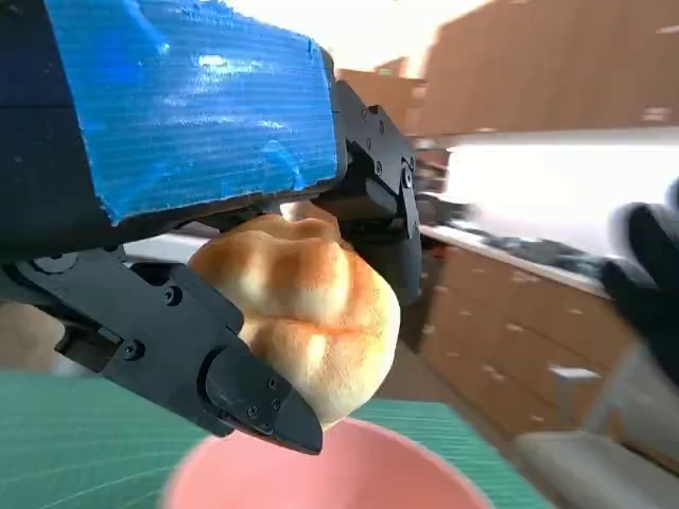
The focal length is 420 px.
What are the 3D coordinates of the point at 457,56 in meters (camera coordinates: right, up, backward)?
(0.865, 1.451, -2.992)

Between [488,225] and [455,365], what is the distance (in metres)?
1.05

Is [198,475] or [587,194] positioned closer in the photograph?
[198,475]

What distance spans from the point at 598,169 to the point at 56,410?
8.182ft

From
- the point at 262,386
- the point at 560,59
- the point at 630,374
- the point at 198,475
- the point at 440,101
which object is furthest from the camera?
the point at 440,101

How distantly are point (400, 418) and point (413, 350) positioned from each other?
2.30m

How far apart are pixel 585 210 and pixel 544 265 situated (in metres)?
0.41

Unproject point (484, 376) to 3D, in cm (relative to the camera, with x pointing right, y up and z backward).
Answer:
(76.6, -62.9, -217.5)

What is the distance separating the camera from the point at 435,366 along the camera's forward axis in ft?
8.28

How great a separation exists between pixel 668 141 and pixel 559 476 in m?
1.49

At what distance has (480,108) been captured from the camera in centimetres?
268.8

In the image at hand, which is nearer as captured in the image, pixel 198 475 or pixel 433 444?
pixel 198 475

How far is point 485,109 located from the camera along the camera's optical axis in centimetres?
264.4

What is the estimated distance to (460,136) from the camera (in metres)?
2.87

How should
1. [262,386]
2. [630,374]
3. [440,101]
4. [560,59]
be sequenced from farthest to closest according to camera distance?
1. [440,101]
2. [560,59]
3. [630,374]
4. [262,386]

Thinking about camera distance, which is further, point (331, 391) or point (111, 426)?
point (111, 426)

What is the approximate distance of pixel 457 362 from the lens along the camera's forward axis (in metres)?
2.37

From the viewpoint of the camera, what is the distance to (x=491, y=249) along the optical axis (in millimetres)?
2346

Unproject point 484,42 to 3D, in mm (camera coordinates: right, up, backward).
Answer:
(972, 1426, -2746)

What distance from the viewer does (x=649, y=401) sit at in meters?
1.26

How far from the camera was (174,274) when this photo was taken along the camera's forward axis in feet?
0.28

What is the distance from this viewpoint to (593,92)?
197.3cm

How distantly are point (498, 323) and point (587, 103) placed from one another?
116.7 centimetres
